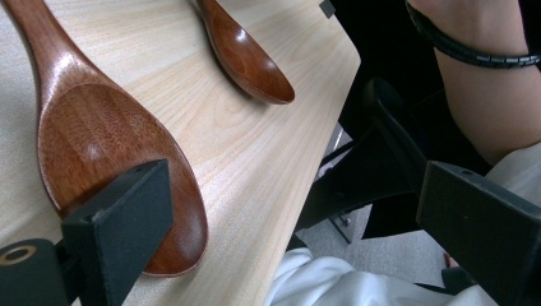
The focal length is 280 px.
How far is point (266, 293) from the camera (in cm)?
12.0
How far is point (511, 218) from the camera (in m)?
0.065
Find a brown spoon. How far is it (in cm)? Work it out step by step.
Location: (102, 137)
Endpoints: (45, 185), (134, 99)
Size in pixels = √((134 − 45)² + (185 − 99)²) = 124 px
True size ≈ 3.1 cm
Distance from the camera = focal length × true size / size in pixels = 280 × 3.1 / 124 = 7.0 cm
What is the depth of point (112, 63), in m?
0.112
